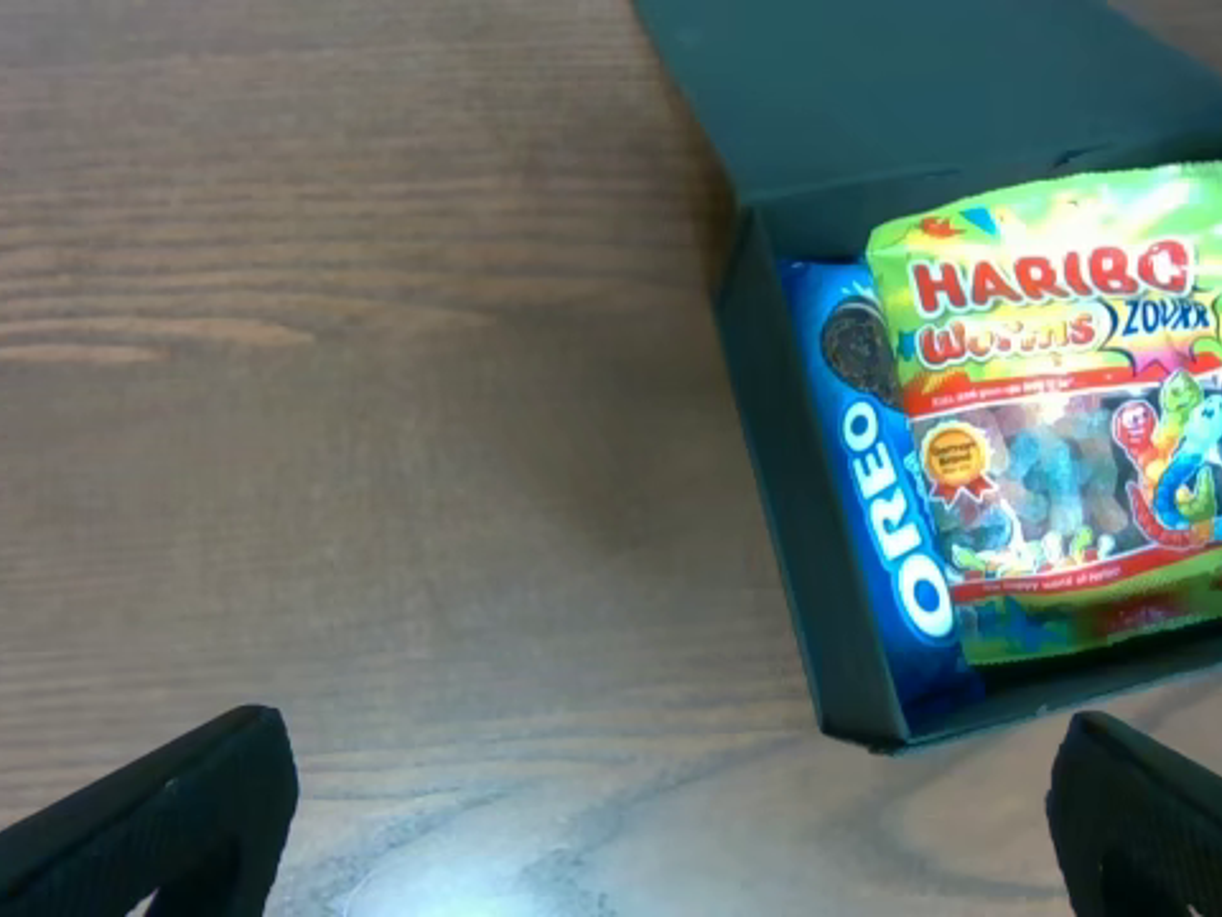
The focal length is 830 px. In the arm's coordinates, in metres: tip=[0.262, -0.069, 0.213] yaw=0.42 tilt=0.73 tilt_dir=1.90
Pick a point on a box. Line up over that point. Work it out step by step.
Box: pixel (882, 105)
Spot straight below the gripper: (608, 709)
Error right in the image ≈ 0.095 m
Error up in the image ≈ 0.224 m
Image right, in the arm's axes = (cos(yaw), sin(yaw)) = (cos(0.42), sin(0.42)) = (0.913, 0.408)
Image up, in the arm's axes = (-sin(yaw), cos(yaw)) = (-0.408, 0.913)
Move = error right × image right + error up × image up = 0.095 × (0.913, 0.408) + 0.224 × (-0.408, 0.913) = (-0.005, 0.243) m
New position = tip + move = (0.262, -0.069) + (-0.005, 0.243) = (0.257, 0.174) m
Length of the move = √((-0.005)² + 0.243²) = 0.243 m
Lined up before moving (within 0.02 m)? 0.243 ≥ 0.02, so no
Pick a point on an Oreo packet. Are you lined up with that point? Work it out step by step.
Oreo packet: pixel (877, 482)
Spot straight below the gripper: (608, 709)
Error right in the image ≈ 0.091 m
Error up in the image ≈ 0.080 m
Image right, in the arm's axes = (cos(yaw), sin(yaw)) = (cos(0.42), sin(0.42)) = (0.913, 0.408)
Image up, in the arm's axes = (-sin(yaw), cos(yaw)) = (-0.408, 0.913)
Move = error right × image right + error up × image up = 0.091 × (0.913, 0.408) + 0.080 × (-0.408, 0.913) = (0.050, 0.110) m
New position = tip + move = (0.262, -0.069) + (0.050, 0.110) = (0.312, 0.041) m
Length of the move = √(0.050² + 0.110²) = 0.121 m
Lined up (within 0.02 m)? 0.121 ≥ 0.02, so no
